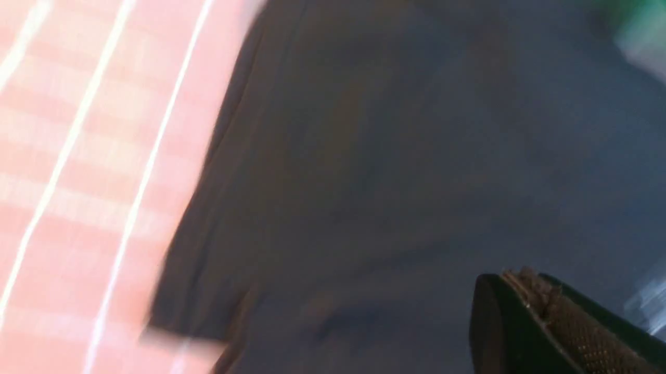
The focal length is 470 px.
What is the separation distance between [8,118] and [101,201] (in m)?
0.068

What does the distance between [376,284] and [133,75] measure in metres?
0.213

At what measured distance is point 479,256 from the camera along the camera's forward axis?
0.374 m

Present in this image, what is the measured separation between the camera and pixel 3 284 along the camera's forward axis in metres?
0.249

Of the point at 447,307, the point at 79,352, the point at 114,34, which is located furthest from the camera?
the point at 447,307

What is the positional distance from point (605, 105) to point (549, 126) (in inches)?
3.43

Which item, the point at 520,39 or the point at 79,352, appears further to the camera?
the point at 520,39

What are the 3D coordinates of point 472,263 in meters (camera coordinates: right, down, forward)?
(0.108, 0.056, 0.370)

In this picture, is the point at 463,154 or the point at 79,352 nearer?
the point at 79,352

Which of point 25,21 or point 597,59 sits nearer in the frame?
point 25,21

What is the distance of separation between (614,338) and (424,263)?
26.6cm

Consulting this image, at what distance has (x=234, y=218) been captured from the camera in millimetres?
304

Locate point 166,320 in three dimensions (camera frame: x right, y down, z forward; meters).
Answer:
(-0.099, 0.076, 0.278)

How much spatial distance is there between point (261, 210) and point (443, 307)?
0.154 meters

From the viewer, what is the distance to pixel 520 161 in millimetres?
411

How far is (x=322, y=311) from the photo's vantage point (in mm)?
313

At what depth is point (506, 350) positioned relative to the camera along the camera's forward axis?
0.089 m

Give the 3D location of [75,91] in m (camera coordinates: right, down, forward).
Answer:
(-0.156, -0.061, 0.284)

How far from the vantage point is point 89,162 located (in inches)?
10.94

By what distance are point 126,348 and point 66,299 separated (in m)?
0.042

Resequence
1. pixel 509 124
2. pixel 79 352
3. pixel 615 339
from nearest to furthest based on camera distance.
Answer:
pixel 615 339
pixel 79 352
pixel 509 124

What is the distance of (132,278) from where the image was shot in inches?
10.76

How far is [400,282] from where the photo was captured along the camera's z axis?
34.2 cm
